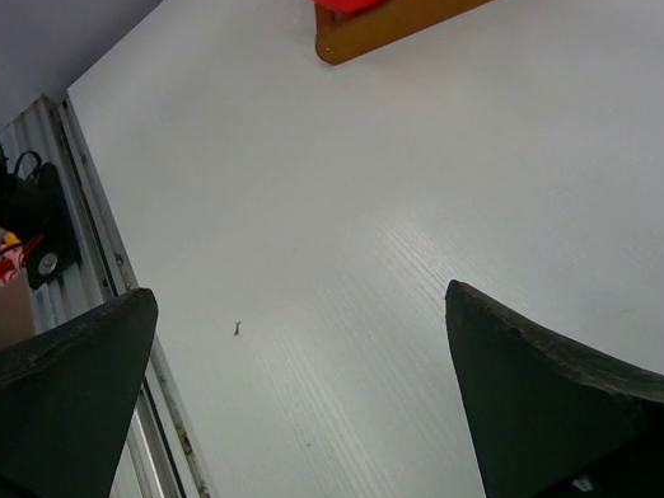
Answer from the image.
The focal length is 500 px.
Of the surface at column 164, row 435 and the surface at column 611, row 238, the camera is farther from the surface at column 164, row 435.
The depth of the surface at column 457, row 480 is 30.0 cm.
Along the camera's viewing axis, the surface at column 168, row 282 is 47.5 cm out.
The surface at column 277, row 192 sits 46.4 cm from the camera.
The camera sees the surface at column 350, row 217 at a depth of 41.5 cm.
